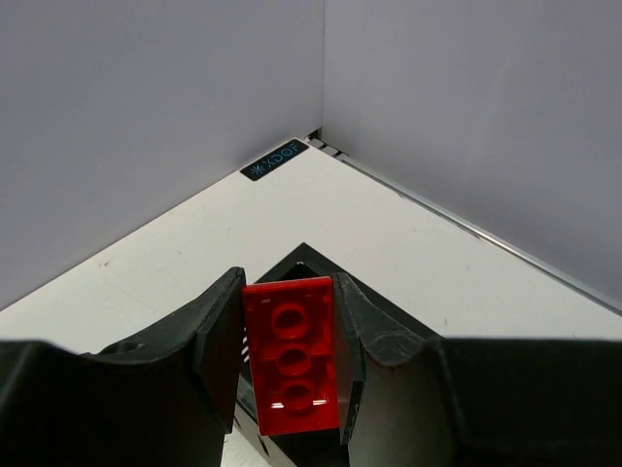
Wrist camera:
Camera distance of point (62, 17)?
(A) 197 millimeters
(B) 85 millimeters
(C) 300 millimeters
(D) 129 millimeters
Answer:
C
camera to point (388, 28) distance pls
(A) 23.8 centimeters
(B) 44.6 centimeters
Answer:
B
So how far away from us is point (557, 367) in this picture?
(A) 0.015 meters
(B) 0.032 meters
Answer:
B
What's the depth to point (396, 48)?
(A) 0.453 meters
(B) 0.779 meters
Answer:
A
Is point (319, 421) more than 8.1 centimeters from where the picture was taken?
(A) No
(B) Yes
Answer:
B
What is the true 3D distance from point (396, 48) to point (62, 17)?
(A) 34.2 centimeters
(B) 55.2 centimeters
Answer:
A
